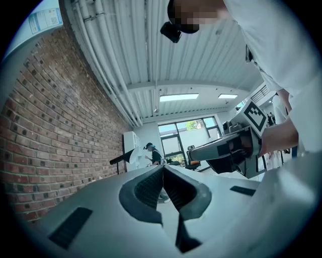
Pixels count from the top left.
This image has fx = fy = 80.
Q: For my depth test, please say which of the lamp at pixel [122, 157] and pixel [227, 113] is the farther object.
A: pixel [227, 113]
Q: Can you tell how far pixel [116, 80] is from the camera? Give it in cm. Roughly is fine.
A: about 143cm
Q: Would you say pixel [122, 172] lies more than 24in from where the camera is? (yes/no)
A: yes
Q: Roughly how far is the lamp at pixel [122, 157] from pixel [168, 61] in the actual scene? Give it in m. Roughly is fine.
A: about 1.99m
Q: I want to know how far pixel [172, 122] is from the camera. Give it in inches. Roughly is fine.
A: about 156in
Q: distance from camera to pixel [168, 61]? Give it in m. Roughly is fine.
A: about 1.41m
